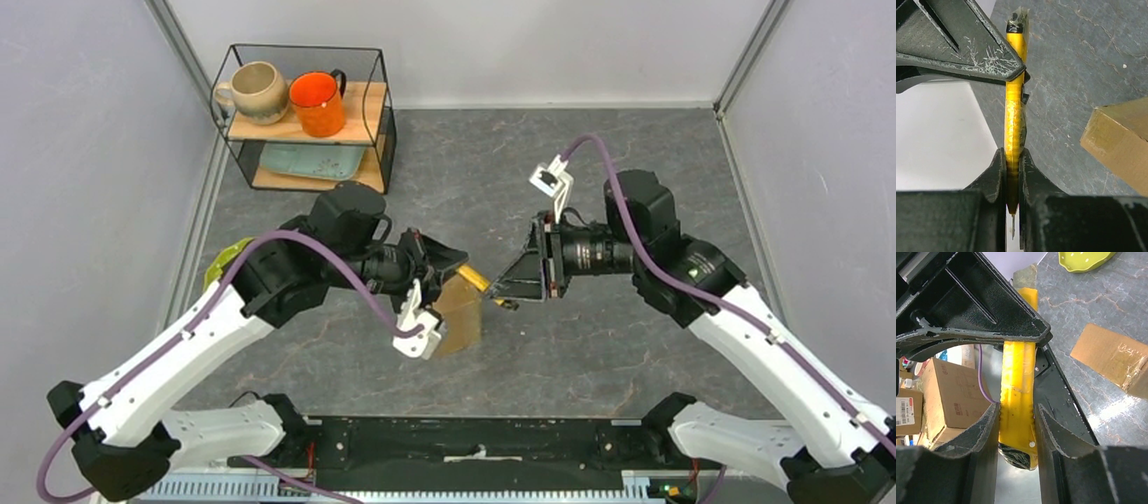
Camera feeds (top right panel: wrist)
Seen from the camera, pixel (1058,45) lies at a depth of 489 millimetres.
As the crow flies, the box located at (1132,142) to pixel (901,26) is 212 millimetres.
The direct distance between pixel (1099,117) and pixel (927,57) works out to 180 millimetres.
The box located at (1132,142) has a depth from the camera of 203 millimetres.
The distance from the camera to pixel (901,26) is 118 millimetres.
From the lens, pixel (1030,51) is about 574 millimetres away.
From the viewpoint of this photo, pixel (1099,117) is 226 millimetres away.
